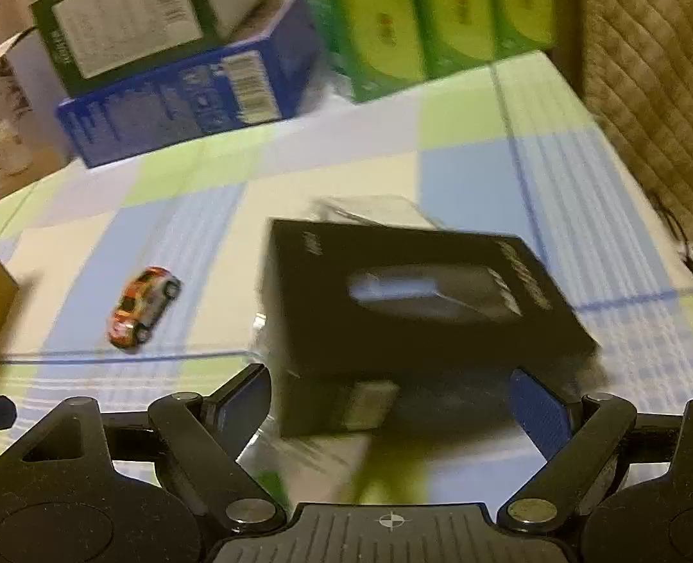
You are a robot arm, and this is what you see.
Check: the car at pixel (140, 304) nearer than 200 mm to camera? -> Nope
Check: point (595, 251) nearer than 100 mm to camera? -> Nope
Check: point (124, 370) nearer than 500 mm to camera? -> Yep
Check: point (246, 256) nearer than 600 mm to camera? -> Yep
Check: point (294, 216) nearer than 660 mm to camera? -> Yep
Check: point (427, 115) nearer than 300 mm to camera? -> Nope
